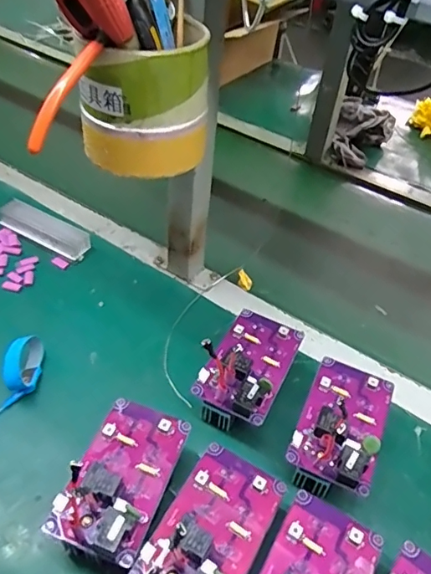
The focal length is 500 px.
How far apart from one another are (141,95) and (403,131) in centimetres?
88.4

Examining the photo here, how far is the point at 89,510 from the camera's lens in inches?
17.66

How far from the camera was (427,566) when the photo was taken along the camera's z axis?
1.441 feet

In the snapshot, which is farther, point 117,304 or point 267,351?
point 117,304

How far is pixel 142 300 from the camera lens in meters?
0.690

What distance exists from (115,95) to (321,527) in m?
0.425

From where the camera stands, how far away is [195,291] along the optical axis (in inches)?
28.01

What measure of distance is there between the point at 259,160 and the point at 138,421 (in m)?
0.666

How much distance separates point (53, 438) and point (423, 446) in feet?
1.352

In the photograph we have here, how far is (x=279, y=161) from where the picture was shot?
1.015m

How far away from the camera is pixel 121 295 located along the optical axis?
69.2 centimetres

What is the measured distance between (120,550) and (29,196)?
55.7 cm

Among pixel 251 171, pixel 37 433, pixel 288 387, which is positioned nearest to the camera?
pixel 37 433

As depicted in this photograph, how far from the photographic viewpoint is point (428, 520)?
0.517 m

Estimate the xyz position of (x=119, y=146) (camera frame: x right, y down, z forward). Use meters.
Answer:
(-0.093, -0.136, 0.475)

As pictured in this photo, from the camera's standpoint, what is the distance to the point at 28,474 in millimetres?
520

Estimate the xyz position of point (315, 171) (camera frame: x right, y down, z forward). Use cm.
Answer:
(20.4, -23.8, 100.2)

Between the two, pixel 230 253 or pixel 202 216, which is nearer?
pixel 202 216

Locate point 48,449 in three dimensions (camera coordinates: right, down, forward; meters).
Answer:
(-0.176, 0.171, 0.537)

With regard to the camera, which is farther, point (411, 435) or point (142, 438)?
point (411, 435)

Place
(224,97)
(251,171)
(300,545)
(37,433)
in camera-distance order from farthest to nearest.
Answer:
(224,97)
(251,171)
(37,433)
(300,545)

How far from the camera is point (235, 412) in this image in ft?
1.726

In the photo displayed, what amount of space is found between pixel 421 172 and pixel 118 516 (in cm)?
90.2
